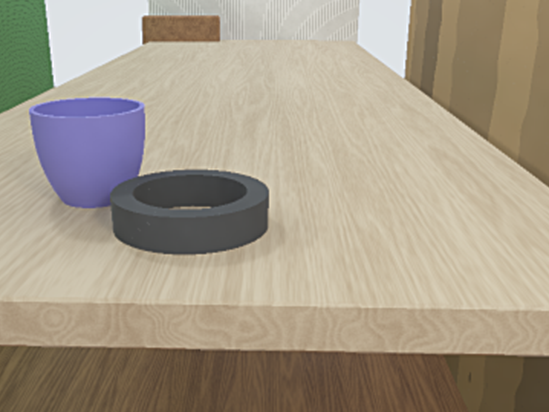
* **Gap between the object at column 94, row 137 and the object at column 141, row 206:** 0.9cm
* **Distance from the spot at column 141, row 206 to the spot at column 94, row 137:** 7.1cm
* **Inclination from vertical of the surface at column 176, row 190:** 0°
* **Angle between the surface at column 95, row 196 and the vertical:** 26°
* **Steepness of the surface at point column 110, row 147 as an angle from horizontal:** 85°
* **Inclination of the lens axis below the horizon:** 19°
